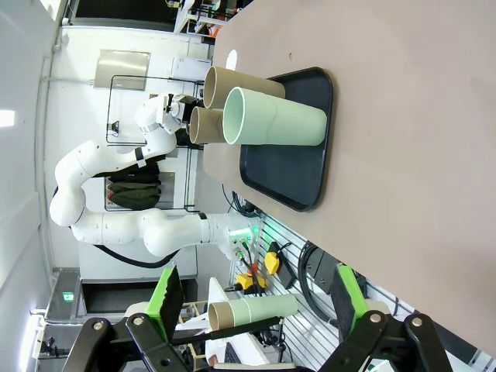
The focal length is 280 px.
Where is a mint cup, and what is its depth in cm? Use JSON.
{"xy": [257, 118], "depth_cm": 38.2}
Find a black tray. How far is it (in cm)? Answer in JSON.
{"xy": [287, 173], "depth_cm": 56.7}
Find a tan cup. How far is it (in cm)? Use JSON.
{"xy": [221, 80], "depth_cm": 49.1}
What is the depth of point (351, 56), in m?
0.391
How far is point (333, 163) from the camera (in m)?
0.442
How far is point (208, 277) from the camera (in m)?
4.015
